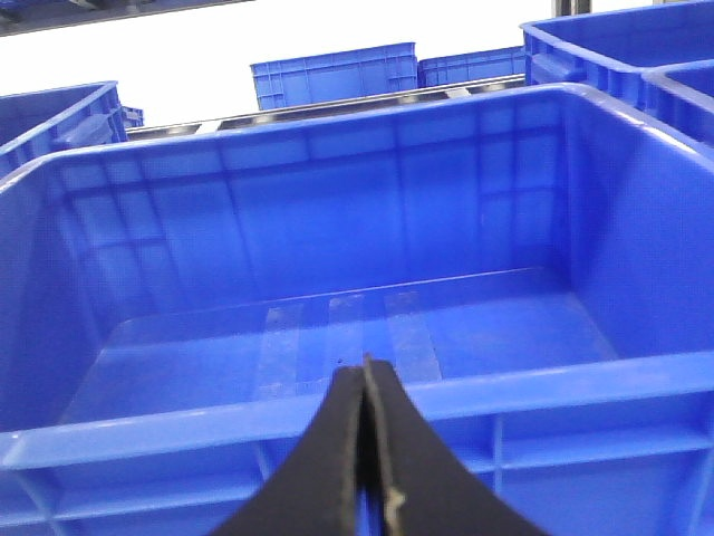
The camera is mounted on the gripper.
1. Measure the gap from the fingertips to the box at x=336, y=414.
About 2.7 cm straight-line.
